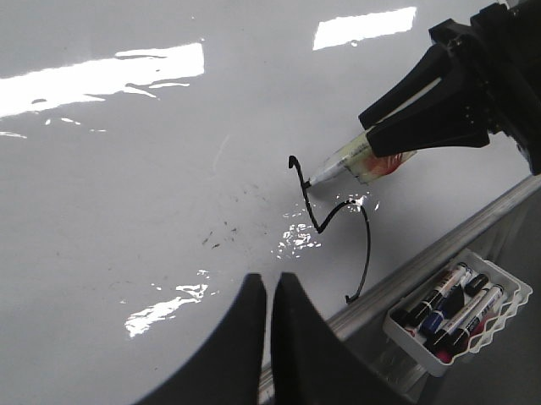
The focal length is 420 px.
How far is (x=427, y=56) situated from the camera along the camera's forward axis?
28.7cm

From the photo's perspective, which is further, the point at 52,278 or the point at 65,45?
the point at 65,45

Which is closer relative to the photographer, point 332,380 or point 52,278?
point 332,380

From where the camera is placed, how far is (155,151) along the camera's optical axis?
259 mm

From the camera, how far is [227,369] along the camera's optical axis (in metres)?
0.07

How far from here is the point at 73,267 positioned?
223 mm

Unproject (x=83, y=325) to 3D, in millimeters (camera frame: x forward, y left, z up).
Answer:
(220, 96, -63)

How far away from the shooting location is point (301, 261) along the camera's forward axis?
11.61 inches

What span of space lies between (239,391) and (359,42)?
0.37 meters

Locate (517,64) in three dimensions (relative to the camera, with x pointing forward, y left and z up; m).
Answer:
(0.240, -0.143, 0.080)

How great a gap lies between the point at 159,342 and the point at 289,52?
234 mm

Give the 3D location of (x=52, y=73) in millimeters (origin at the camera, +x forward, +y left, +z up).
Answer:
(240, 125, 75)

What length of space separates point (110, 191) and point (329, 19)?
24.6cm

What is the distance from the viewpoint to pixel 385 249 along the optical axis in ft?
1.11

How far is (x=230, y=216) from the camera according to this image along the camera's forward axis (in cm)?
27.5

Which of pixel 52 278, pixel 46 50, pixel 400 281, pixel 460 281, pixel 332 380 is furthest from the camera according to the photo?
pixel 460 281

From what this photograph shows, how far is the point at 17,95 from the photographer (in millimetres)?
228

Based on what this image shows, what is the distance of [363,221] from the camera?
33.4 cm

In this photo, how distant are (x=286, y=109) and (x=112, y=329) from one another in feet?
0.63

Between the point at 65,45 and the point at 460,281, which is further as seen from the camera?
the point at 460,281

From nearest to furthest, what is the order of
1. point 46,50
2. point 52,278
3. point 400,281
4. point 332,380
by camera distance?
point 332,380 < point 52,278 < point 46,50 < point 400,281

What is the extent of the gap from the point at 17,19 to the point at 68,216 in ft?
0.39
